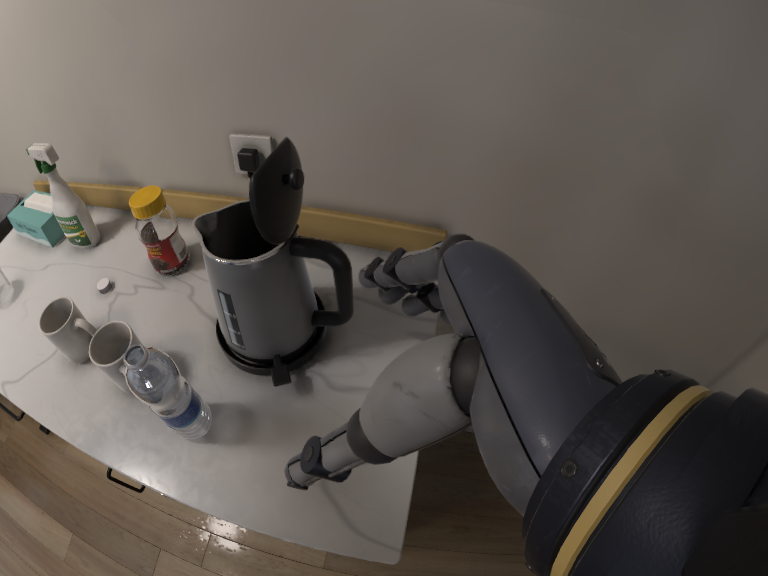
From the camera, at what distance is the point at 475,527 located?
1.11m

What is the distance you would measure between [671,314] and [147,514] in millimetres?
1773

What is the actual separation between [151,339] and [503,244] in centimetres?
65.8

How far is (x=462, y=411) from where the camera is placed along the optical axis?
0.10 metres

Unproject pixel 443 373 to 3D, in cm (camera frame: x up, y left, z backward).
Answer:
(-2.3, -1.6, -9.6)

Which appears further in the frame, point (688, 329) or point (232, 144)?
point (688, 329)

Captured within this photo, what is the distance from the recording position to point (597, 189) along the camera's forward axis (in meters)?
0.55

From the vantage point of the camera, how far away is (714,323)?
27.59 inches

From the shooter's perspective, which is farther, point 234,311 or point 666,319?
point 666,319

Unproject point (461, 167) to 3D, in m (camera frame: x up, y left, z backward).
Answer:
(0.196, -0.126, -0.578)

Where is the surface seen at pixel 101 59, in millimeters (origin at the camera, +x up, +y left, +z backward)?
(445, 550, -483)

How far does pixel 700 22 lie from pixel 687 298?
0.60 meters

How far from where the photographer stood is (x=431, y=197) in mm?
634

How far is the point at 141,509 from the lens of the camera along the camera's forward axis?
1.02 metres

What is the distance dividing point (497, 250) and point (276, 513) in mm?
445

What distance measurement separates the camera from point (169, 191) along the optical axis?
705mm

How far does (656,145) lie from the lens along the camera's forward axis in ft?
1.49

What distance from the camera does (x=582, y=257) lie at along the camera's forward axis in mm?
659

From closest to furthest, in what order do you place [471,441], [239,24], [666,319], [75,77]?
[239,24], [75,77], [666,319], [471,441]

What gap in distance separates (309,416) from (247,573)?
0.97m

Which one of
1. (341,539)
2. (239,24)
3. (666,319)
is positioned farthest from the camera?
(666,319)

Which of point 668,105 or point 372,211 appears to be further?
point 372,211

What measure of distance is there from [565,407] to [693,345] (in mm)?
1089
